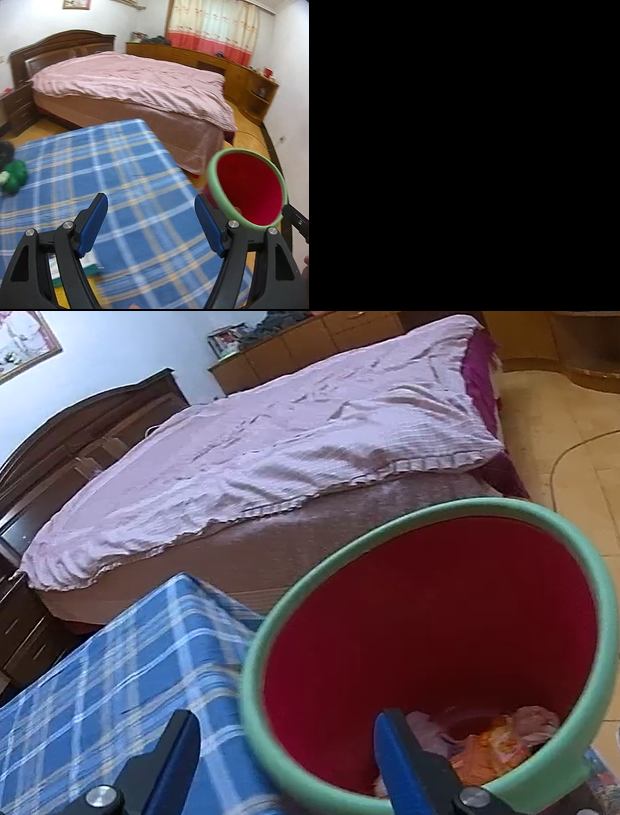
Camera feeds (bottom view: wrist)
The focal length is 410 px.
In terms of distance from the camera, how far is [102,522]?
4.622ft

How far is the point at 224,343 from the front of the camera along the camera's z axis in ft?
10.920

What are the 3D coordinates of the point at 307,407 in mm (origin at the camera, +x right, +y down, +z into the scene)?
(-3, -509, 1274)

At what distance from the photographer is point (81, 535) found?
150.7 cm

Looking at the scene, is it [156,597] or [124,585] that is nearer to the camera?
[156,597]

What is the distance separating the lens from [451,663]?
1.272ft

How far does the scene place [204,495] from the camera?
1013 mm

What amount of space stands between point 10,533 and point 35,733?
6.253 feet

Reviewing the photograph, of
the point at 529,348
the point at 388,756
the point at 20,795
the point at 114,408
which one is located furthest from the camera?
the point at 114,408

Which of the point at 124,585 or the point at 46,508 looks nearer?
the point at 124,585

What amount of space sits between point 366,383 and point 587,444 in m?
0.971

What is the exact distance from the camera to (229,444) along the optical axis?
1400 millimetres

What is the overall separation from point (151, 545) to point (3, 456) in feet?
5.463

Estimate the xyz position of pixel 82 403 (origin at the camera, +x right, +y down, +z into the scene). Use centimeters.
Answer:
(-145.0, -109.8, 224.5)

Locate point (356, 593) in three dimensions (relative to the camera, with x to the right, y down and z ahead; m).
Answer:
(0.040, 0.026, 0.348)

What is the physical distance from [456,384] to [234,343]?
9.791 ft

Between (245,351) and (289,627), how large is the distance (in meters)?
3.391

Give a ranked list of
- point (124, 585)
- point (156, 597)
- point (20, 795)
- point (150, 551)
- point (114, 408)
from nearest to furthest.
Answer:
point (20, 795)
point (156, 597)
point (150, 551)
point (124, 585)
point (114, 408)

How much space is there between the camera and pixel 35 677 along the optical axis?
1587 mm

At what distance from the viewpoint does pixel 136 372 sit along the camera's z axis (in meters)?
2.706

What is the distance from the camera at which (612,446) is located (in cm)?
127.1

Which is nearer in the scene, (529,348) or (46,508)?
(46,508)

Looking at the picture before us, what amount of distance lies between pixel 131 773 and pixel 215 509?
2.977ft
